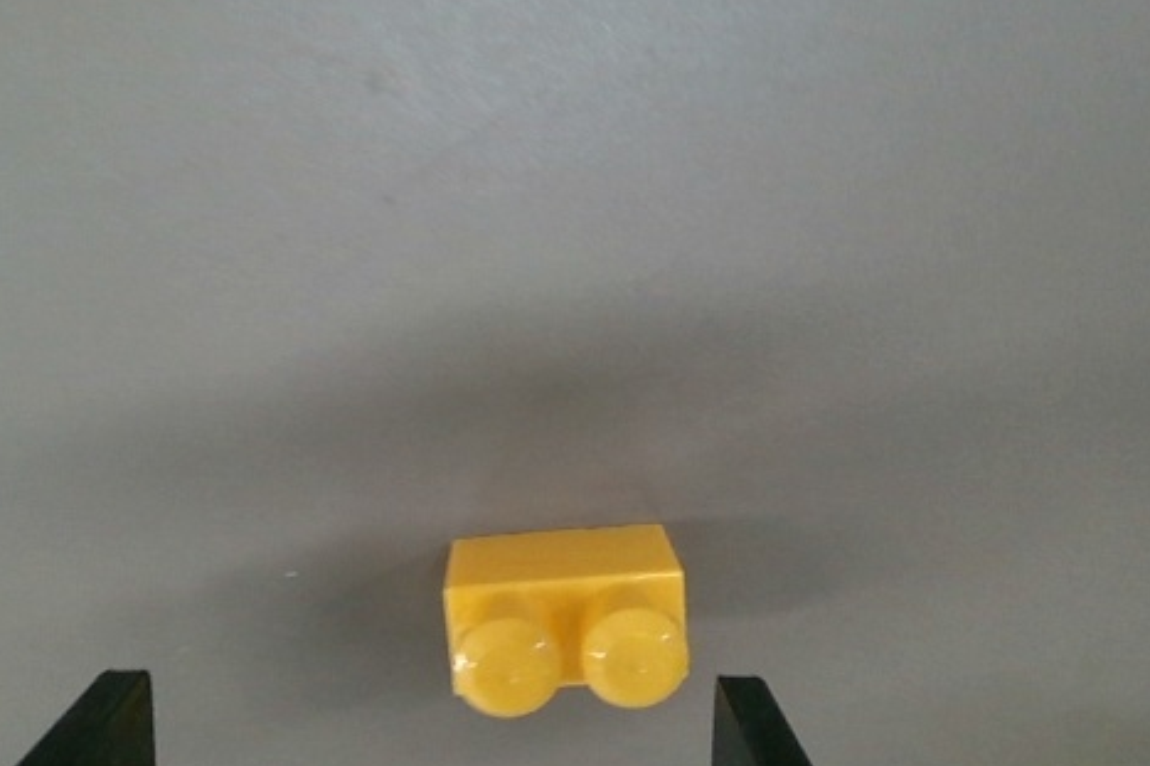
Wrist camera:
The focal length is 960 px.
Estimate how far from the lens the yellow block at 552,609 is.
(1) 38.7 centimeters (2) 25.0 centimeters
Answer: (2) 25.0 centimeters
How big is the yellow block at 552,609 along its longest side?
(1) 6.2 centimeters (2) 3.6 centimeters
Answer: (1) 6.2 centimeters
